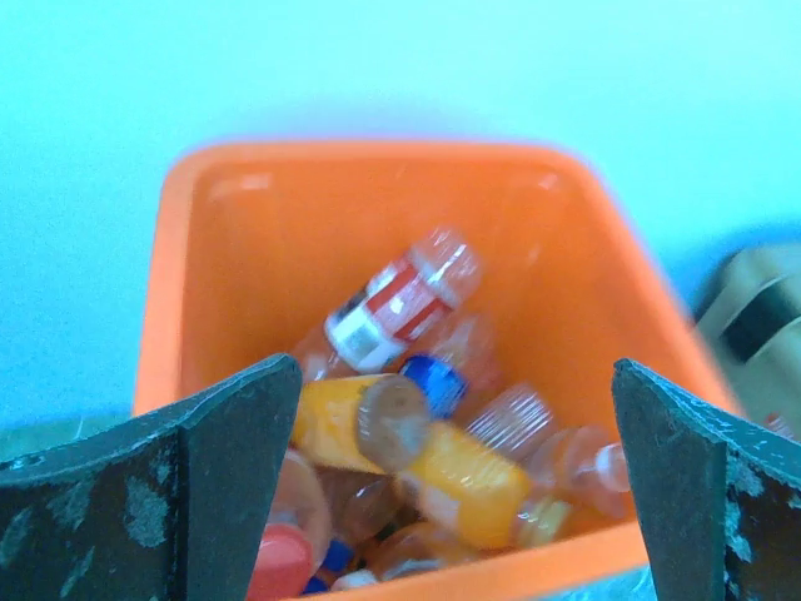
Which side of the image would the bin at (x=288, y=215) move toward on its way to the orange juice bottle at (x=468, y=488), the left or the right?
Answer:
right
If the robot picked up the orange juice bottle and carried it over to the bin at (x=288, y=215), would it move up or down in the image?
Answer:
up
